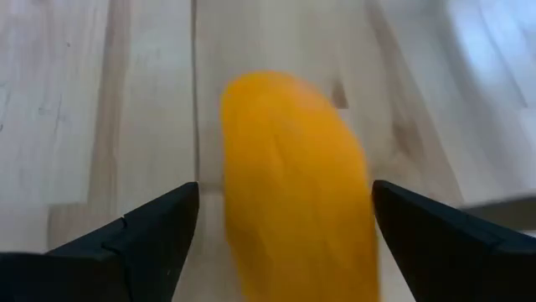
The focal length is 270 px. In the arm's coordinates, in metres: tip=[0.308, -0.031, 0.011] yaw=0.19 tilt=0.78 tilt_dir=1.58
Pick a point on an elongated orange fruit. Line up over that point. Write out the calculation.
Elongated orange fruit: at (293, 193)
Going straight down, the gripper lands at: (293, 195)
Error right in the picture ≈ -0.006 m
Error up in the picture ≈ -0.005 m
Picture right, in the arm's axes = (cos(yaw), sin(yaw)) = (cos(0.19), sin(0.19)) = (0.982, 0.189)
Picture up, in the arm's axes = (-sin(yaw), cos(yaw)) = (-0.189, 0.982)
Move = error right * picture right + error up * picture up = -0.006 * (0.982, 0.189) + (-0.005) * (-0.189, 0.982) = (-0.005, -0.006) m
Target = tip + move = (0.308, -0.031) + (-0.005, -0.006) = (0.303, -0.037) m
Distance to move = sqrt((-0.005)^2 + (-0.006)^2) = 0.008 m
Already lined up (within 0.02 m)? 0.008 < 0.02, so yes
